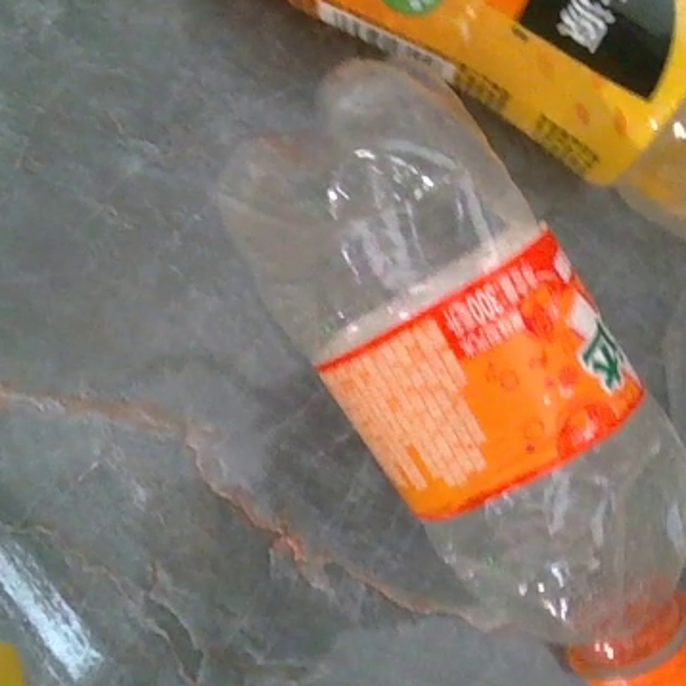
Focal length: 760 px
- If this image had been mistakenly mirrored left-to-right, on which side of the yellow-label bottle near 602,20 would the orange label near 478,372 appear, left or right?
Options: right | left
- right
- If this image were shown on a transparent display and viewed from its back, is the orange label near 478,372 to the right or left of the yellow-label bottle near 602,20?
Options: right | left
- right
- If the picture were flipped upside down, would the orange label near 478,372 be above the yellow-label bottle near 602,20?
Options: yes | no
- yes
